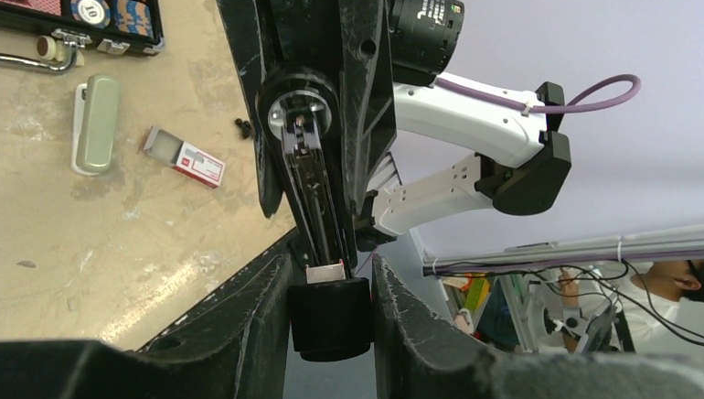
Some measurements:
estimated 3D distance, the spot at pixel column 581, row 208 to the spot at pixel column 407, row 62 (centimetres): 64.4
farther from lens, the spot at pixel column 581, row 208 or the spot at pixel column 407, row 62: spot at pixel column 581, row 208
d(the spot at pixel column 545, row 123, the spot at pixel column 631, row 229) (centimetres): 53.0
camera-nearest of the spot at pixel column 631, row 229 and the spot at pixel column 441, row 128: spot at pixel column 441, row 128
